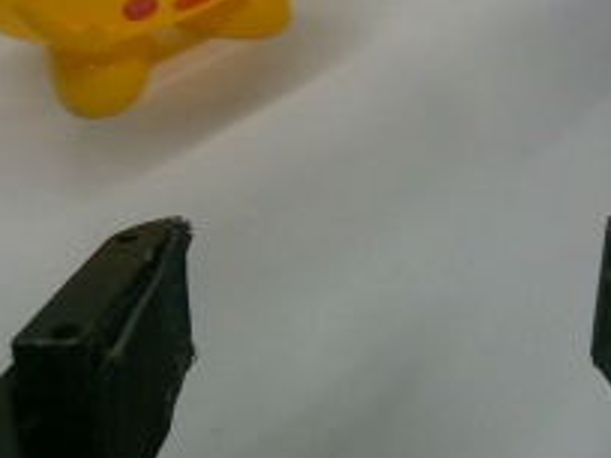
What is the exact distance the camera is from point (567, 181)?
20.5cm

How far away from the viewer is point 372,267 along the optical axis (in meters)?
0.187

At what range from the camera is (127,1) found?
0.178 metres

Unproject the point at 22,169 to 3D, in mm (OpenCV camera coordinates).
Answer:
(-87, -19, 206)

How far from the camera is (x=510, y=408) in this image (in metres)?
0.164

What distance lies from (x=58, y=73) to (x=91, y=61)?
0.013 m

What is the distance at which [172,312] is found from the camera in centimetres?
8.8

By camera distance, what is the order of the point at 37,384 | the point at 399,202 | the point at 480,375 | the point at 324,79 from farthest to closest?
the point at 324,79, the point at 399,202, the point at 480,375, the point at 37,384

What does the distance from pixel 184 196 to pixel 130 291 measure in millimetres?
124

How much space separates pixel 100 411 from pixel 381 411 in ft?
0.351

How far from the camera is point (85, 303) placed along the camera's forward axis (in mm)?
74

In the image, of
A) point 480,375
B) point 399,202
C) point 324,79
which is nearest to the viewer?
point 480,375

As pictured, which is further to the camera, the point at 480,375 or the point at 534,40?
the point at 534,40

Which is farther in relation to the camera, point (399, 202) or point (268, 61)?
point (268, 61)

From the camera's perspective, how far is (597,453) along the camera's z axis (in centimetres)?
15.7

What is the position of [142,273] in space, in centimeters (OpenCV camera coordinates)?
(-2.0, 0.6, 8.3)

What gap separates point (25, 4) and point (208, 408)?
0.113 m

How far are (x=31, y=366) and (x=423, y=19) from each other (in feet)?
0.718

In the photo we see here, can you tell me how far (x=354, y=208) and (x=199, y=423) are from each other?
0.253 feet

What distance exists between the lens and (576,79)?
0.231m

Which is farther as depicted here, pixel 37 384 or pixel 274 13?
pixel 274 13

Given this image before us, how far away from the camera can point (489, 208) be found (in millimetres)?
199

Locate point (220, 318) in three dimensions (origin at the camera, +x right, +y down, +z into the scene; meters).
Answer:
(-0.023, 0.024, 0.178)
